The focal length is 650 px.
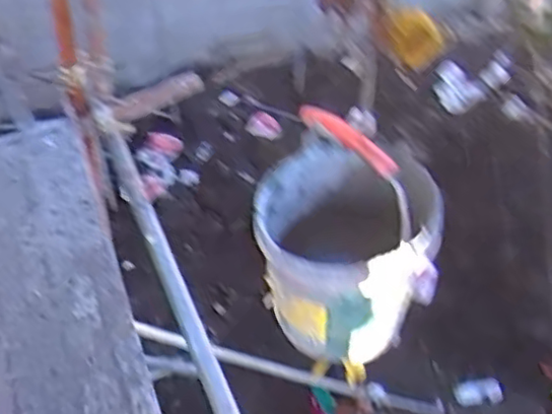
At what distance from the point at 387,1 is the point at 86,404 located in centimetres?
91.2

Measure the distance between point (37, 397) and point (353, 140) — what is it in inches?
31.00

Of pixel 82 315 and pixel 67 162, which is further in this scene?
pixel 67 162

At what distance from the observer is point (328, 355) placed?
1.185 m

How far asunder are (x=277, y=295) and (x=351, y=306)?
14.7cm

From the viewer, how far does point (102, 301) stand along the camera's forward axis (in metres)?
1.313

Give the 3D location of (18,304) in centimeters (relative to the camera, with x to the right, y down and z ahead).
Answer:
(-51.6, 19.7, 131.8)

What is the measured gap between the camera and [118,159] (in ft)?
5.239

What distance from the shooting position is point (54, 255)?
1.381 meters

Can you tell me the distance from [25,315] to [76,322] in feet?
0.346

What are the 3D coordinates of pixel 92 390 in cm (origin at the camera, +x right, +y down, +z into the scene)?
(-34.6, 34.6, 123.9)

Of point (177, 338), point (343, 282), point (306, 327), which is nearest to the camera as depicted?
point (343, 282)

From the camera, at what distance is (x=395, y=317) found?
3.764ft

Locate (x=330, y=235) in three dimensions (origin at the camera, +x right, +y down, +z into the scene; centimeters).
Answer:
(10.2, 5.5, 122.8)

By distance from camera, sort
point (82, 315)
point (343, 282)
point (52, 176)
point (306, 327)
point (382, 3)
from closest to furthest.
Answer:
1. point (382, 3)
2. point (343, 282)
3. point (306, 327)
4. point (82, 315)
5. point (52, 176)

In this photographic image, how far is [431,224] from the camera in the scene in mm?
1112

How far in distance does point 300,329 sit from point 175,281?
390 millimetres

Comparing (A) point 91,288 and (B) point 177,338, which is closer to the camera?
(A) point 91,288

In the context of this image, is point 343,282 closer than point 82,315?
Yes

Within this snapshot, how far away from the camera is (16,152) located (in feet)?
4.963

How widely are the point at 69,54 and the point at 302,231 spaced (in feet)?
2.364

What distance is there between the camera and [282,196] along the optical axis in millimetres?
1181

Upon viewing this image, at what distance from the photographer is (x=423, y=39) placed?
0.722 metres
